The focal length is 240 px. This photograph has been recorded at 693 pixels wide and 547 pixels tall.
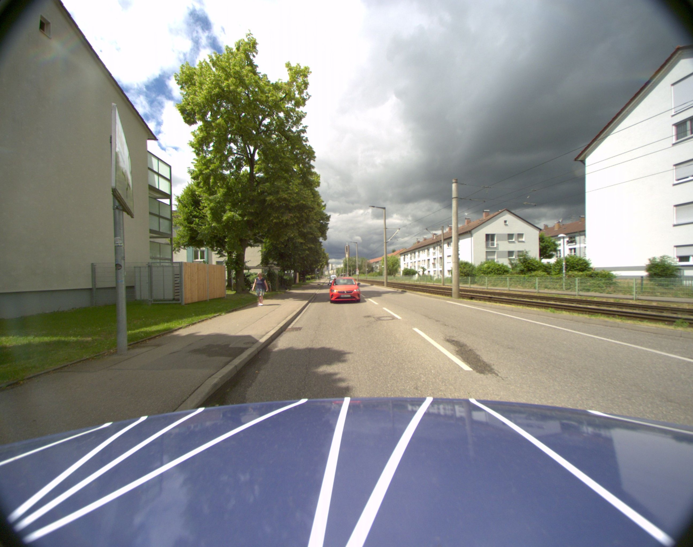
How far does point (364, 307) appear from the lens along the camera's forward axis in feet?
40.5

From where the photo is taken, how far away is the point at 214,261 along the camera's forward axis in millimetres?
34970

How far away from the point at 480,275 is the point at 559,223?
52.8m

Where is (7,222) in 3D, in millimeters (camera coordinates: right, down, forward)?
(-10949, -1712, 7833)

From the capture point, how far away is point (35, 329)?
260 inches

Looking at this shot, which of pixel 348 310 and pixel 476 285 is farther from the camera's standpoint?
pixel 476 285

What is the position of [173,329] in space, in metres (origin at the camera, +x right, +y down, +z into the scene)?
(-4.88, 1.51, 6.83)

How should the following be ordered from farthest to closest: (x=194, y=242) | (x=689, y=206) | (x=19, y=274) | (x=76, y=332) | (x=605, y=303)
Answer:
(x=194, y=242)
(x=689, y=206)
(x=605, y=303)
(x=19, y=274)
(x=76, y=332)

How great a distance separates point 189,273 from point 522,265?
29857mm

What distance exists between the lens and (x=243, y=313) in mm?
10232

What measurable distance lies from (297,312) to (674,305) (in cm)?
1691

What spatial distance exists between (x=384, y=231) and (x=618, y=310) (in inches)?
831

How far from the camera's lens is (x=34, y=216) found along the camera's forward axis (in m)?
8.53

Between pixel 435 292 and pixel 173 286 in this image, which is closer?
pixel 173 286

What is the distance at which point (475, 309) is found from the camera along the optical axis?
414 inches

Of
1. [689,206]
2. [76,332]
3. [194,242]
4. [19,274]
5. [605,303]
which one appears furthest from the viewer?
[194,242]

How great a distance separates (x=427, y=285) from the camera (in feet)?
103

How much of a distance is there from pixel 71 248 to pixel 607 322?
19.0 m

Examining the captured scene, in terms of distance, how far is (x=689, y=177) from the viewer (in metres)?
15.6

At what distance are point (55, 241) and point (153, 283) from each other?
3.35m

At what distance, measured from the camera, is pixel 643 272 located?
17952 mm

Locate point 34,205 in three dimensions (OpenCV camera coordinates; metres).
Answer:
(-10.99, -2.46, 8.52)

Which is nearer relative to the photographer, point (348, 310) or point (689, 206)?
point (348, 310)
